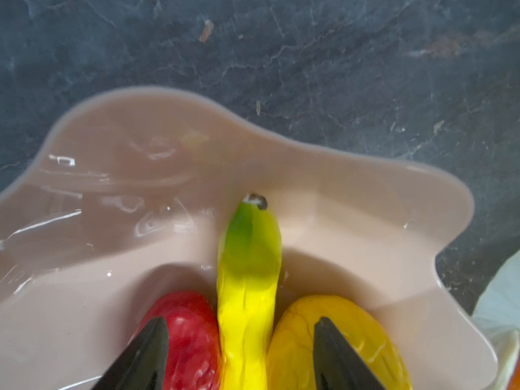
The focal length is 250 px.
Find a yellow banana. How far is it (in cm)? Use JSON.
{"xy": [249, 247], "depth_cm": 10.9}
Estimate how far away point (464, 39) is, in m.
0.14
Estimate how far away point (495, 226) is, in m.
0.18
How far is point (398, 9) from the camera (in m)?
0.13
